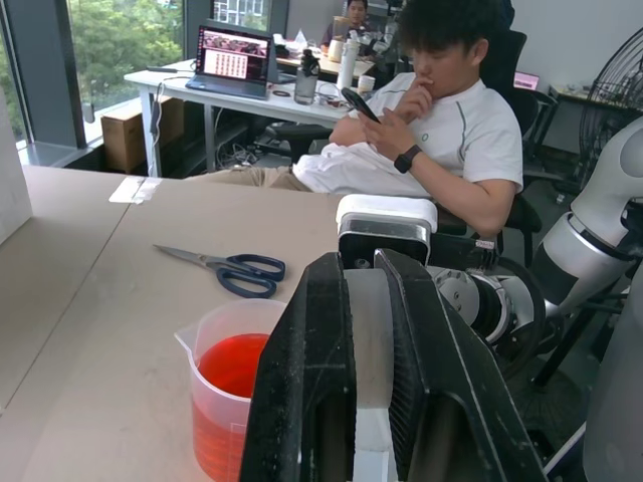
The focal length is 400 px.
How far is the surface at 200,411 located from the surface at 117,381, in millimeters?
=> I'd say 133 mm.
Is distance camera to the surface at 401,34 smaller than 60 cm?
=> no
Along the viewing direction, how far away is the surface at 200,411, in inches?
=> Around 9.8 in.
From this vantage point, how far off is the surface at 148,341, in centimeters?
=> 37.5 cm.
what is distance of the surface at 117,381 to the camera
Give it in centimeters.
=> The depth is 33.6 cm.
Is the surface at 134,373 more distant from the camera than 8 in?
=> yes
